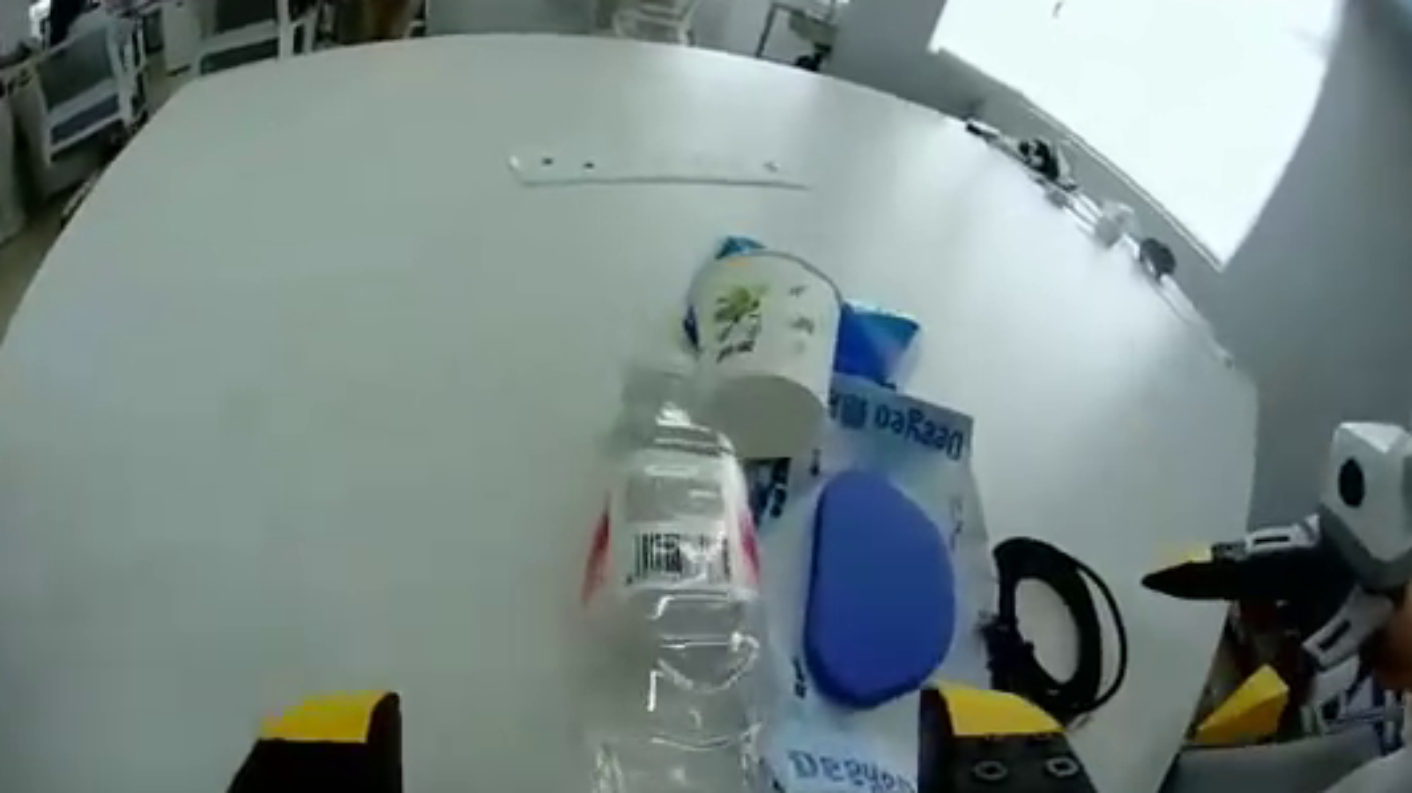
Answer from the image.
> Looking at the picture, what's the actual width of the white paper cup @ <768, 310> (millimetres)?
56
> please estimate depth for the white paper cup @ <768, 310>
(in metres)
0.229
